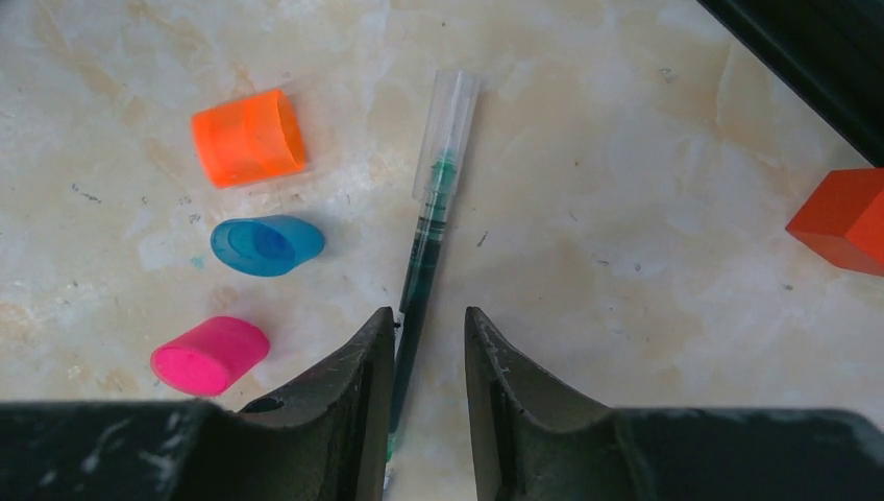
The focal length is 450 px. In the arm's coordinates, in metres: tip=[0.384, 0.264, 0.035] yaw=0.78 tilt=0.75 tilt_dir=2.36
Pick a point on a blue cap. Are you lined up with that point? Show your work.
Blue cap: pixel (262, 245)
Going straight down, the gripper lands at: (431, 305)
Error right in the picture ≈ -0.050 m
Error up in the picture ≈ 0.024 m
Picture right, in the arm's axes = (cos(yaw), sin(yaw)) = (cos(0.78), sin(0.78)) = (0.711, 0.703)
Picture up, in the arm's axes = (-sin(yaw), cos(yaw)) = (-0.703, 0.711)
Move = error right · picture right + error up · picture up = -0.050 · (0.711, 0.703) + 0.024 · (-0.703, 0.711) = (-0.052, -0.018) m
New position = tip + move = (0.384, 0.264) + (-0.052, -0.018) = (0.332, 0.246) m
Distance to move = √((-0.052)² + (-0.018)²) = 0.055 m
Lined up (within 0.02 m)? 0.055 ≥ 0.02, so no
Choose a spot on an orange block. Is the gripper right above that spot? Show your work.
Orange block: pixel (836, 224)
Going straight down, the gripper lands at: (431, 305)
Error right in the picture ≈ 0.127 m
Error up in the picture ≈ 0.030 m
Picture right, in the arm's axes = (cos(yaw), sin(yaw)) = (cos(0.78), sin(0.78)) = (0.711, 0.703)
Picture up, in the arm's axes = (-sin(yaw), cos(yaw)) = (-0.703, 0.711)
Move = error right · picture right + error up · picture up = 0.127 · (0.711, 0.703) + 0.030 · (-0.703, 0.711) = (0.069, 0.111) m
New position = tip + move = (0.384, 0.264) + (0.069, 0.111) = (0.453, 0.375) m
Distance to move = √(0.069² + 0.111²) = 0.131 m
Lined up (within 0.02 m)? 0.131 ≥ 0.02, so no
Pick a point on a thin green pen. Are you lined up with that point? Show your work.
Thin green pen: pixel (456, 89)
Going straight down, the gripper lands at: (431, 305)
Error right in the picture ≈ 0.009 m
Error up in the picture ≈ 0.076 m
Picture right, in the arm's axes = (cos(yaw), sin(yaw)) = (cos(0.78), sin(0.78)) = (0.711, 0.703)
Picture up, in the arm's axes = (-sin(yaw), cos(yaw)) = (-0.703, 0.711)
Move = error right · picture right + error up · picture up = 0.009 · (0.711, 0.703) + 0.076 · (-0.703, 0.711) = (-0.047, 0.060) m
New position = tip + move = (0.384, 0.264) + (-0.047, 0.060) = (0.337, 0.324) m
Distance to move = √((-0.047)² + 0.060²) = 0.076 m
Lined up (within 0.02 m)? 0.076 ≥ 0.02, so no
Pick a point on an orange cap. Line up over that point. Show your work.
Orange cap: pixel (247, 135)
Going straight down, the gripper lands at: (431, 305)
Error right in the picture ≈ -0.059 m
Error up in the picture ≈ 0.058 m
Picture right, in the arm's axes = (cos(yaw), sin(yaw)) = (cos(0.78), sin(0.78)) = (0.711, 0.703)
Picture up, in the arm's axes = (-sin(yaw), cos(yaw)) = (-0.703, 0.711)
Move = error right · picture right + error up · picture up = -0.059 · (0.711, 0.703) + 0.058 · (-0.703, 0.711) = (-0.083, 0.000) m
New position = tip + move = (0.384, 0.264) + (-0.083, 0.000) = (0.301, 0.264) m
Distance to move = √((-0.083)² + 0.000²) = 0.083 m
Lined up already (within 0.02 m)? 0.083 ≥ 0.02, so no
